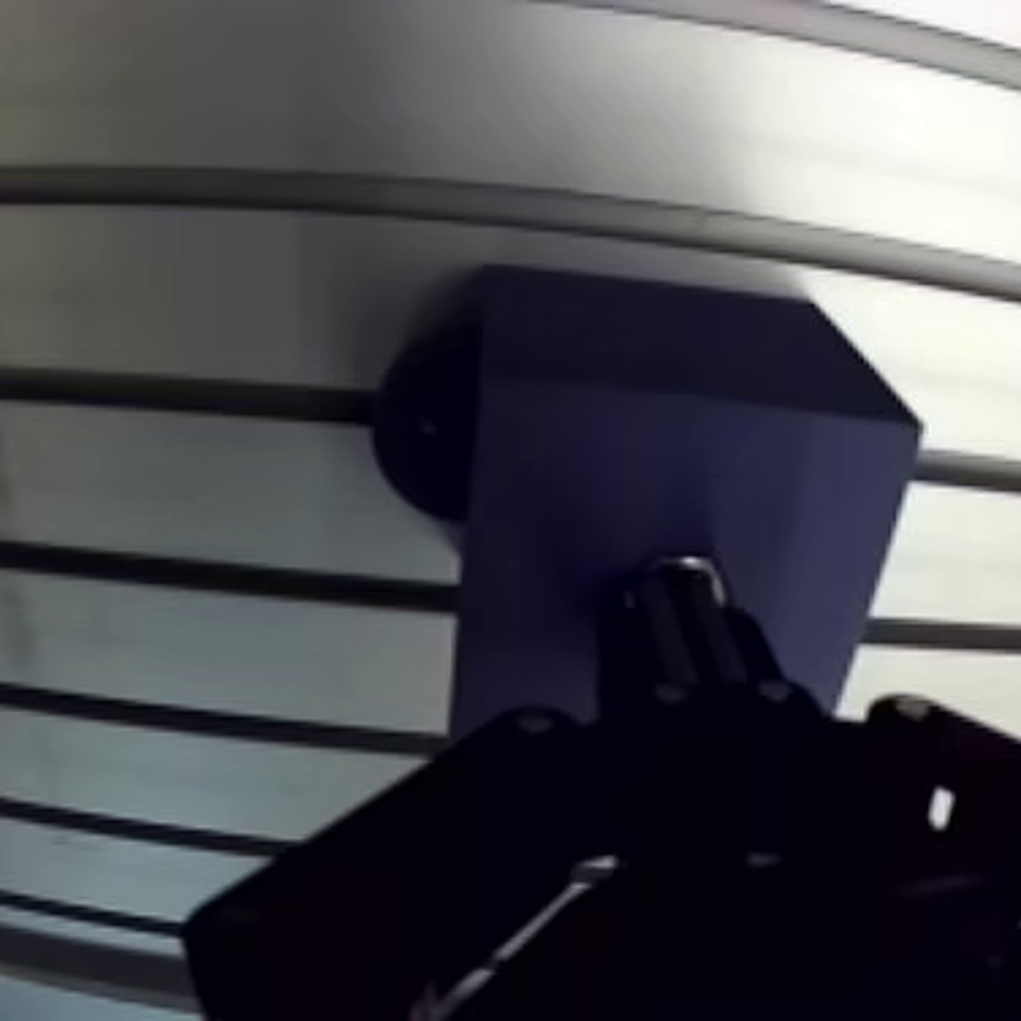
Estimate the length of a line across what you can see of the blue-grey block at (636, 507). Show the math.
True size ≈ 7.3 cm
Edges: (471, 500), (894, 518)
Size in the image = √((894 - 471)² + (518 - 500)²) = 423 px
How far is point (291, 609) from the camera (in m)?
0.268
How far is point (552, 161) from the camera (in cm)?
21.0
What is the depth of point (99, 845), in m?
0.314
